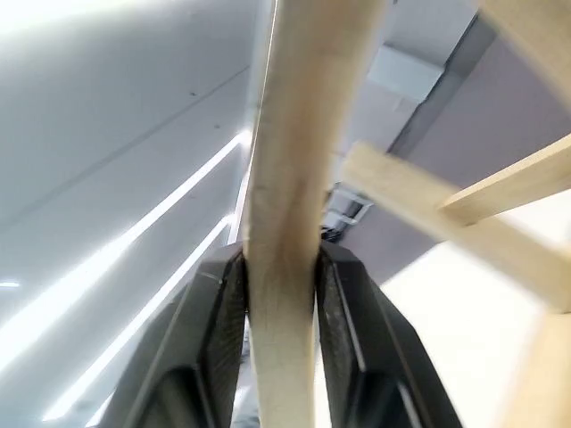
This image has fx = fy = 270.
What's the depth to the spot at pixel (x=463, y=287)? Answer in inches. Roughly 14.2 in from the viewpoint.
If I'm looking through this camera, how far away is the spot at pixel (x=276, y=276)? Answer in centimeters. 8.8 cm.
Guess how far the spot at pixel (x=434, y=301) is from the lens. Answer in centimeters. Looks like 40.6 cm.
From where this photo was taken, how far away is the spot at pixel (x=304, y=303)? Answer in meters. 0.089 m or so.
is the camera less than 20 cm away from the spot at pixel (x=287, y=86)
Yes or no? yes
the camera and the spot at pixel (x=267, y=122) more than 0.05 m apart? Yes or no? yes
